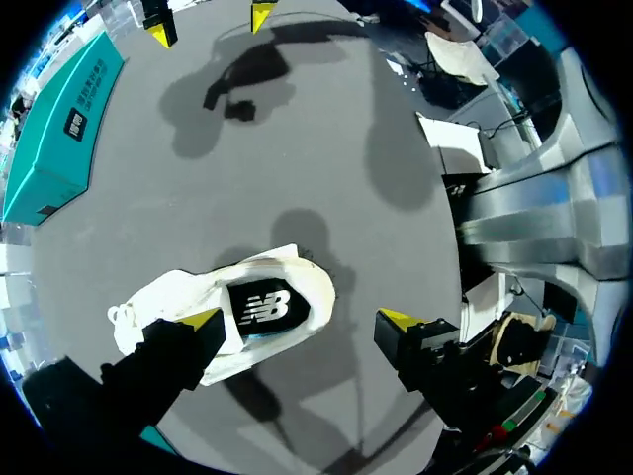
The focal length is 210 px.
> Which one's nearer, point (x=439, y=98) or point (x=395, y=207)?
point (x=395, y=207)
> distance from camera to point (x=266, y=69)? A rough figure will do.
about 10 inches
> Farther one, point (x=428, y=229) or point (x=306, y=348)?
point (x=428, y=229)
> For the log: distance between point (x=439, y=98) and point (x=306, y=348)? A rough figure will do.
about 81 inches
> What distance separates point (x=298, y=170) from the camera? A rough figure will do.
about 10 inches
